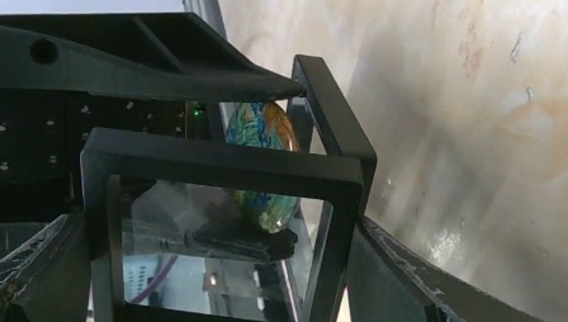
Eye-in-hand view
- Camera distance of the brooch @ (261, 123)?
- 0.166 metres
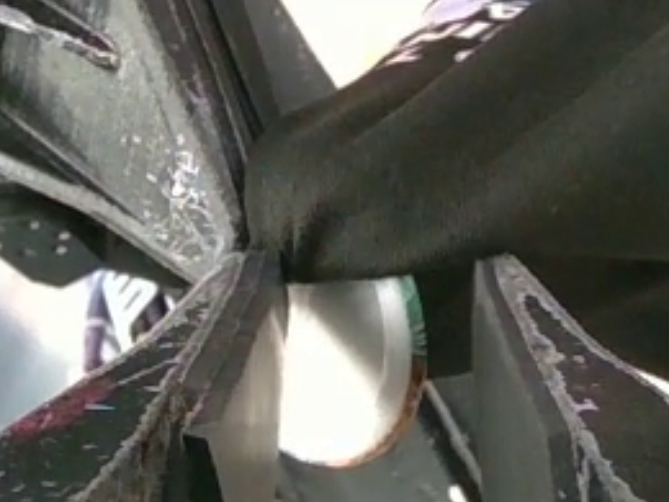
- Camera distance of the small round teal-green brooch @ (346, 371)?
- 0.142 metres
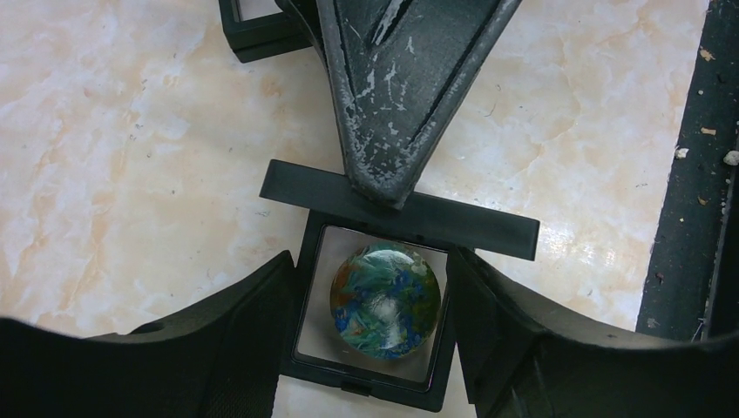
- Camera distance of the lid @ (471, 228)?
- 0.091 metres
